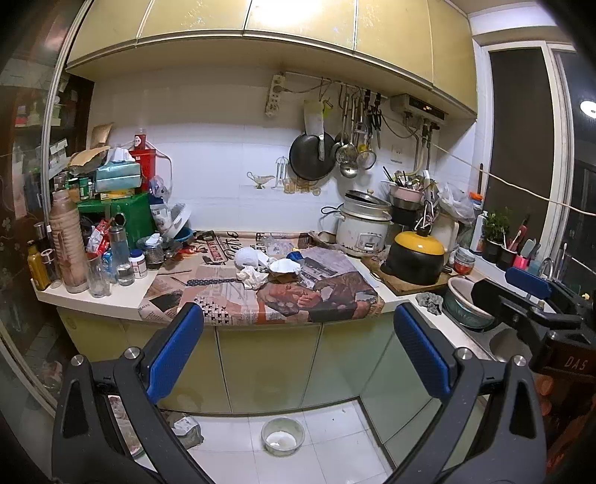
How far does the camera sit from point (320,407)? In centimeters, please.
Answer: Roughly 98.9 centimeters.
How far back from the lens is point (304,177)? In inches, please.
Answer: It's roughly 40.7 inches from the lens.
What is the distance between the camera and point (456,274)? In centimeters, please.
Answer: Approximately 95.6 centimeters.
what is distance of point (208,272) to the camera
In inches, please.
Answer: 30.1 inches from the camera.
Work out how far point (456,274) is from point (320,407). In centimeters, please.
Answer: Straight line: 99.9 centimeters.
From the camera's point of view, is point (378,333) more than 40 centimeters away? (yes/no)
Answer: Yes
